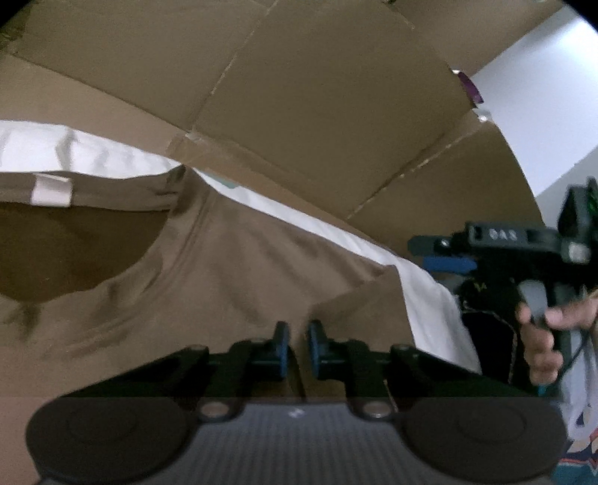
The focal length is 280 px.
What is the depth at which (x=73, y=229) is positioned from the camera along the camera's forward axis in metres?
0.111

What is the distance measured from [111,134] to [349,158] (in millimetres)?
232

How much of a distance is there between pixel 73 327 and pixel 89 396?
64 millimetres

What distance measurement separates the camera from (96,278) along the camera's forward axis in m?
0.111

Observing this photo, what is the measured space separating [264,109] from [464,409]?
0.922ft

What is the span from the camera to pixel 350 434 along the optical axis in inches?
1.87

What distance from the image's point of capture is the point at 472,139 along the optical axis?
0.710 ft

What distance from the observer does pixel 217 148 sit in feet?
0.898

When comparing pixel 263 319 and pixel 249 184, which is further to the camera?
pixel 249 184

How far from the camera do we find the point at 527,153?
0.296 meters

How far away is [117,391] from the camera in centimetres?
5.5

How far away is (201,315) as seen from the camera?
136mm

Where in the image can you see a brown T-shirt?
[232,269]

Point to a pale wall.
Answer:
[553, 93]

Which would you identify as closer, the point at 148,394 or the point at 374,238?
the point at 148,394

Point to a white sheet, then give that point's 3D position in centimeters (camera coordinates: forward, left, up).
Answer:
(430, 299), at (33.0, -16.8, -5.7)

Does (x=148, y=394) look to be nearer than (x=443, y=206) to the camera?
Yes

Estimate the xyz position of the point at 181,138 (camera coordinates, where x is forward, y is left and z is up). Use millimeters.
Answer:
(243, 122, 119)

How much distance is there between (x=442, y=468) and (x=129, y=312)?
134 millimetres

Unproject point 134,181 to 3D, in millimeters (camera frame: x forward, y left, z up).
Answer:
(152, 109, 48)
